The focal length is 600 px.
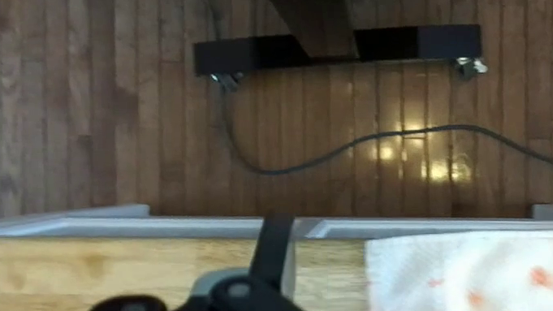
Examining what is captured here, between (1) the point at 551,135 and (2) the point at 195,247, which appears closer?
(2) the point at 195,247

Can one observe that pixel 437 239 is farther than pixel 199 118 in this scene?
No

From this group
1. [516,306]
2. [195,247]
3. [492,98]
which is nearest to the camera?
[516,306]

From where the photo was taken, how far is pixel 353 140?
1.411 meters

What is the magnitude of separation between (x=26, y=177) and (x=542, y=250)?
1.380m

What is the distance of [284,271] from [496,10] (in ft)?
4.586

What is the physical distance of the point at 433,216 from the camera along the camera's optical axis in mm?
1382

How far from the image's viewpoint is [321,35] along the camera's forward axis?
3.389 feet

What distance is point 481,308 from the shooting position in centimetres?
45.2

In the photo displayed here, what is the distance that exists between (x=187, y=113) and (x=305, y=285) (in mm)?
1040

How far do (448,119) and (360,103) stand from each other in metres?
0.212

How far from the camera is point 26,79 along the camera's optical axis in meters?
1.555

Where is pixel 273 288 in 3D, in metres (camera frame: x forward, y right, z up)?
(0.118, 0.000, -0.026)

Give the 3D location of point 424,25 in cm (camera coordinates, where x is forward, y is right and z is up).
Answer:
(139.4, 35.3, 31.1)

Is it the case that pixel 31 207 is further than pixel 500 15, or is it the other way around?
pixel 31 207

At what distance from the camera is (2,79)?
1.567 m

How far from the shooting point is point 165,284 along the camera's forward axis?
1.669 feet

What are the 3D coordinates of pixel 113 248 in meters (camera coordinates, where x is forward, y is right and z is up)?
(0.518, -0.135, -0.078)

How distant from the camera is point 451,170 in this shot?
137.8 cm

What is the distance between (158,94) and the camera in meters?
1.490

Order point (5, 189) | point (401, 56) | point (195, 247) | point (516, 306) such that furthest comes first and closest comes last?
point (5, 189) → point (401, 56) → point (195, 247) → point (516, 306)

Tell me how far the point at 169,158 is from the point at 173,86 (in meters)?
0.176

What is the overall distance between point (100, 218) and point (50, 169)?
0.498 metres
